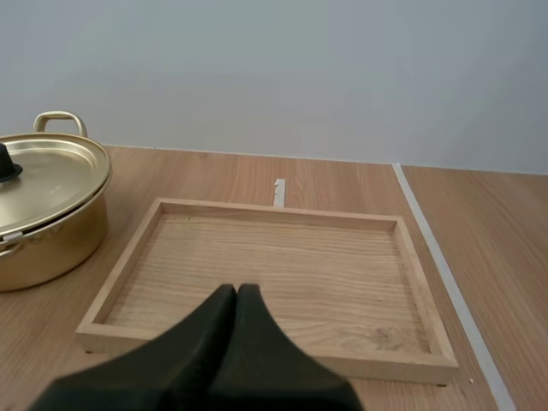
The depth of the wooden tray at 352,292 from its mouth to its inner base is 1.6 centimeters.
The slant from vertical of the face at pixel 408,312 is 90 degrees.
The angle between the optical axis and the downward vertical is 53 degrees.
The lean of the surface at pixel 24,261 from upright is 15 degrees.
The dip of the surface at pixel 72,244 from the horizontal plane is 76 degrees.
